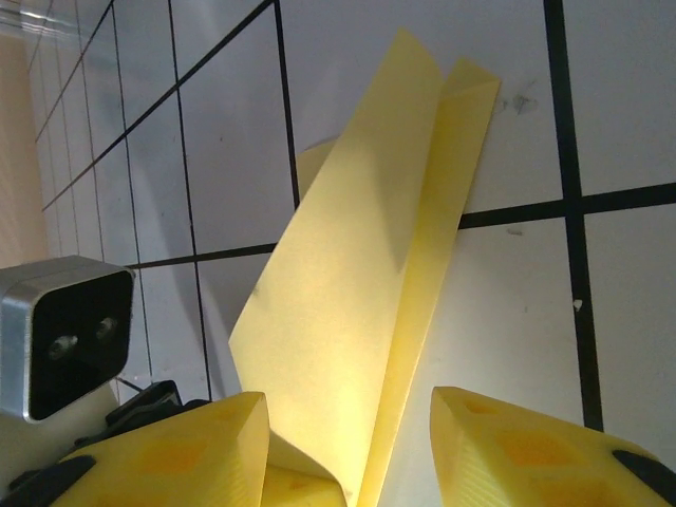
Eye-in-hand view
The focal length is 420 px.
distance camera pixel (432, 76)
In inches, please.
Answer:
Approximately 4.5 in.
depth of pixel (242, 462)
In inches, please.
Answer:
Approximately 2.9 in.
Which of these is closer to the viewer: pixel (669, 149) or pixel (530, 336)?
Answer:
Pixel (669, 149).
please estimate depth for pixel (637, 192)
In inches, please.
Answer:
Approximately 3.3 in.
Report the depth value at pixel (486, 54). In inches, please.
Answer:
Approximately 4.1 in.
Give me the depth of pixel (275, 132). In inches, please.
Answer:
Approximately 6.8 in.
